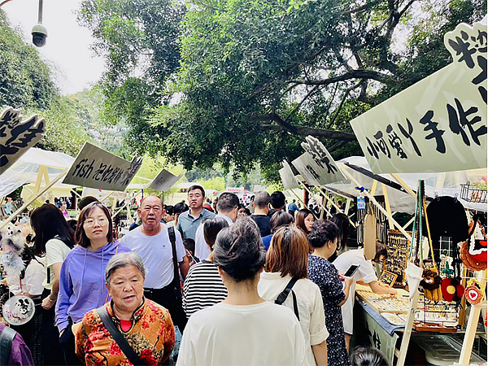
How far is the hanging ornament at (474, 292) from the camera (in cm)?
253.1
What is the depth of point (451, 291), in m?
3.189
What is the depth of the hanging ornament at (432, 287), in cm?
318.2
